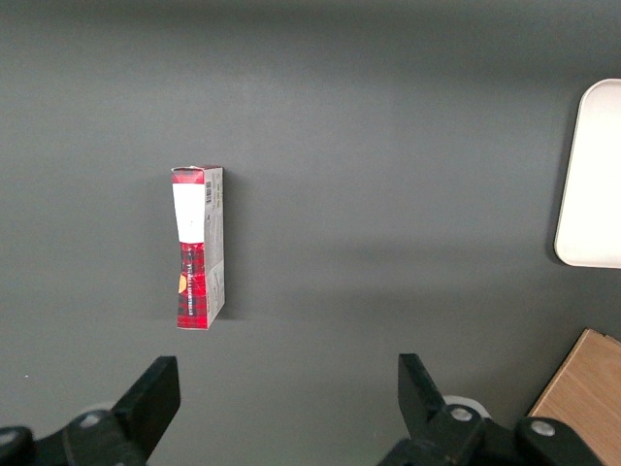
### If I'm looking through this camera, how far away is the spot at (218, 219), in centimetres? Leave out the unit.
51.0

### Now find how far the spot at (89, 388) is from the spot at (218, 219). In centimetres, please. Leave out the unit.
35.8

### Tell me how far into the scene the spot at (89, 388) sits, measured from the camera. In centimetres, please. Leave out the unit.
59.3

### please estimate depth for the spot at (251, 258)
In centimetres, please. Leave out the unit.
55.3

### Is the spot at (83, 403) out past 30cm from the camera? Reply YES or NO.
YES.

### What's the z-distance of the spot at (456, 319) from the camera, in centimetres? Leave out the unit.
57.3

